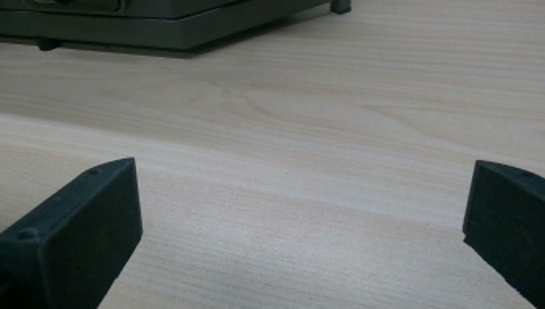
How far back from the lens is the spot at (295, 49)?
Options: 41 cm | 8 cm | 23 cm | 13 cm
13 cm
Say which is nearer to the lens: the spot at (54, 48) or the spot at (457, 246).
Options: the spot at (54, 48) | the spot at (457, 246)
the spot at (457, 246)
Is the dark tray at (171, 5) less than 15 cm out from the lens?
Options: No | Yes
Yes
camera to the spot at (94, 26) longer than camera to the spot at (355, 213)?
Options: No | Yes
Yes
What is the true 3D distance from the spot at (189, 114) to the dark tray at (171, 5)?
Options: 4 cm | 1 cm | 2 cm
4 cm
The spot at (457, 246) to the spot at (295, 49), how far?
Options: 9 cm | 4 cm
9 cm
For this image, determine the depth of the spot at (192, 72).
Options: 13 cm | 8 cm | 5 cm | 19 cm
13 cm
What's the camera's distance to the spot at (189, 114)?
Options: 7 cm | 11 cm
11 cm
